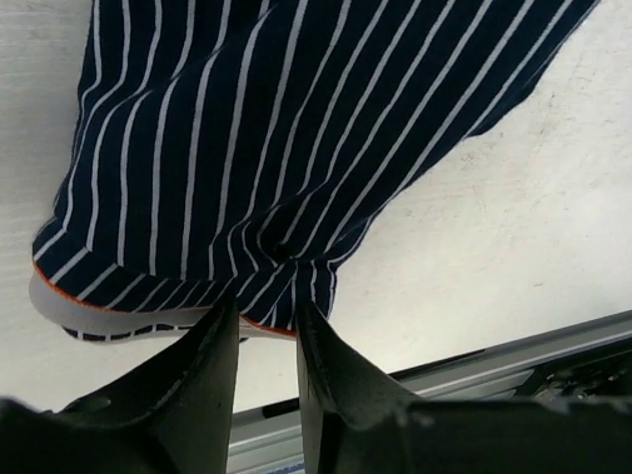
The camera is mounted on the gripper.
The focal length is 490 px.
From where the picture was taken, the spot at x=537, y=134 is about 17.6 cm away.
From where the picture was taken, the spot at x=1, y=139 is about 10.6 cm away.
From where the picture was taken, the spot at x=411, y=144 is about 12.2 cm away.
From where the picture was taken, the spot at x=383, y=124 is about 11.7 cm away.
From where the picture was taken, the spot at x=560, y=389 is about 38.3 cm away.
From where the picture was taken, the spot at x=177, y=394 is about 7.6 cm away.
